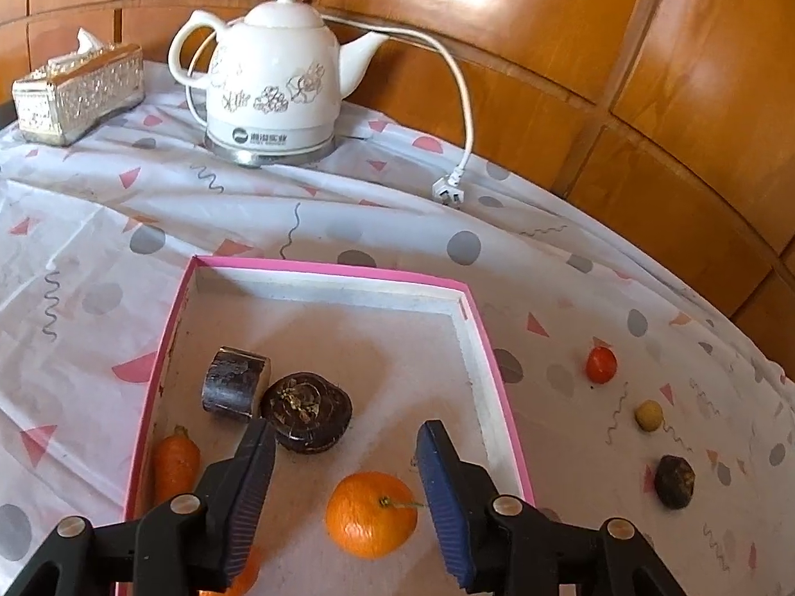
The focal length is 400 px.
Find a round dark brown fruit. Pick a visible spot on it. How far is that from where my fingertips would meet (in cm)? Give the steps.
Where the fingertips would meet: pixel (343, 427), depth ≈ 13.1 cm
Round dark brown fruit: pixel (307, 411), depth ≈ 18.9 cm
Ahead = object depth − fingertip depth = 18.9 − 13.1 = 5.8 cm
Right of the fingertips ≈ -1.8 cm
Down from the fingertips ≈ 0.7 cm
Distance = √(ahead² + right² + down²) = √(5.8² + (-1.8)² + 0.7²) = 6.1 cm
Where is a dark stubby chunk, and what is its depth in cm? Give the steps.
Position in the image: (235, 385)
Edge pixels: (223, 416), (245, 351)
Apparent size = √((245 − 223)² + (416 − 351)²) = 69 px
True size ≈ 3.4 cm
Depth = focal length × true size / apparent size = 400 × 3.4 / 69 = 19.7 cm
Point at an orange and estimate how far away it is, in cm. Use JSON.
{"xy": [371, 514], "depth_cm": 15.1}
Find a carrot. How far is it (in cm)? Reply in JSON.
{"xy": [176, 459], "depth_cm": 16.2}
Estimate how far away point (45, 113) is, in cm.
33.2
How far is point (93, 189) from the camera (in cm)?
31.9
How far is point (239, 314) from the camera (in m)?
0.25
